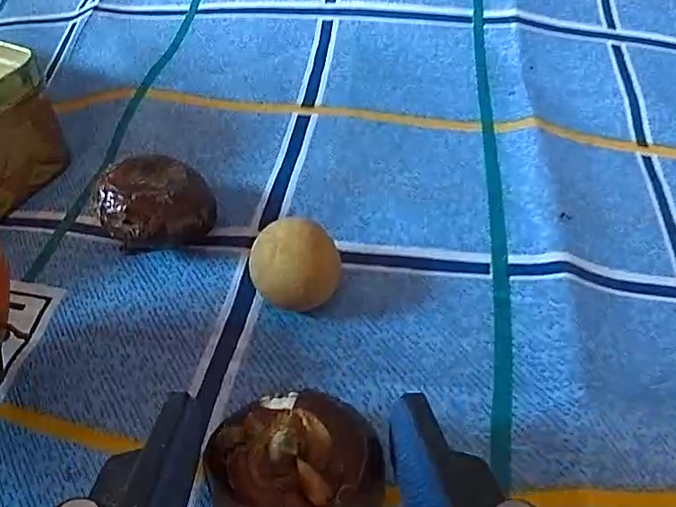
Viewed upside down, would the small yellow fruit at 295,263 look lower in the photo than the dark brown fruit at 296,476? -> Yes
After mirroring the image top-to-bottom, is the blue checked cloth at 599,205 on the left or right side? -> Right
